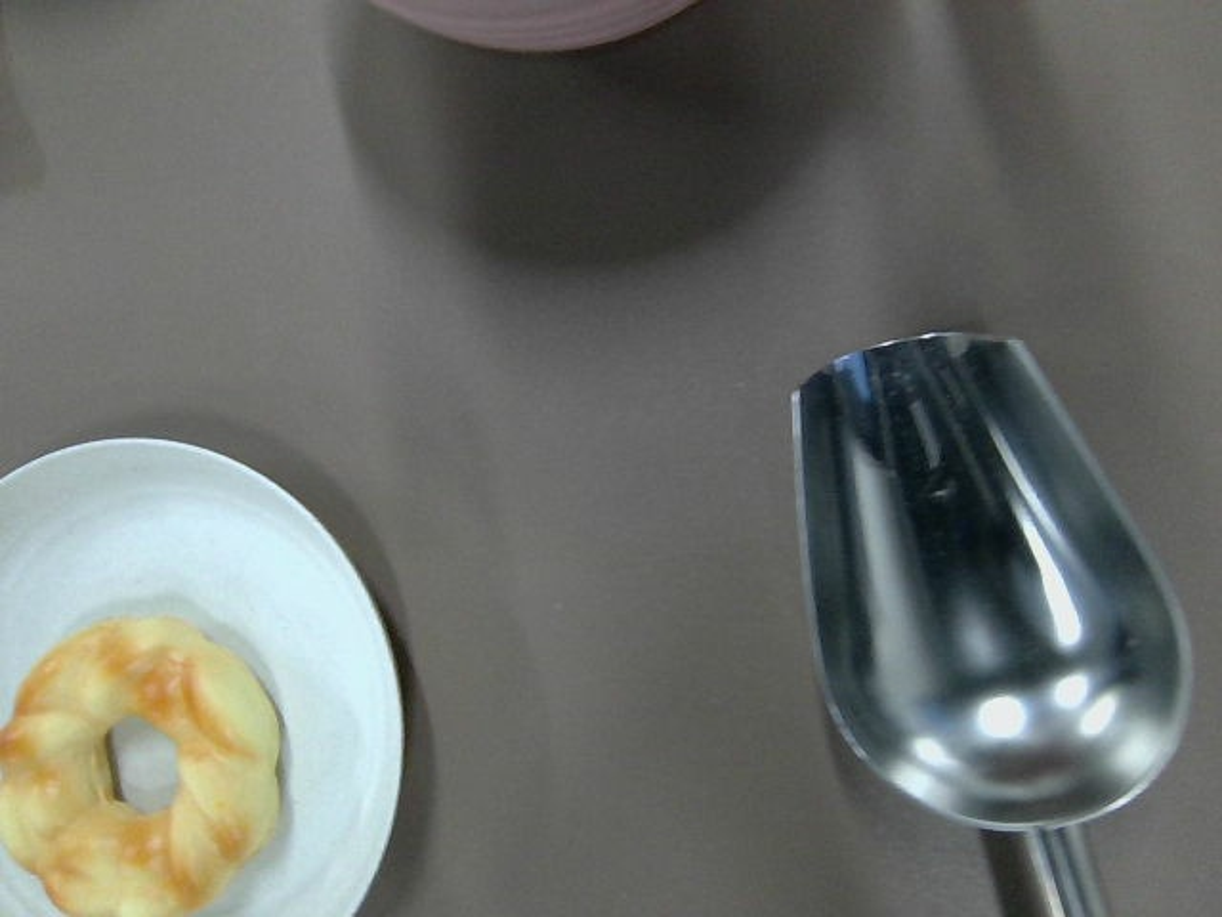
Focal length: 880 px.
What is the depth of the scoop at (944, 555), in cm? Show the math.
True size ~ 15.0 cm
Edges: (831, 363), (1096, 814)
Size in pixels = sqrt((1096 - 831)**2 + (814 - 363)**2) = 523 px
Depth = focal length * true size / size in pixels = 880 * 15.0 / 523 = 25.2 cm
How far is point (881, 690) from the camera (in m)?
0.26
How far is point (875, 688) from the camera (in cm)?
26.3
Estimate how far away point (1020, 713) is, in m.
0.26
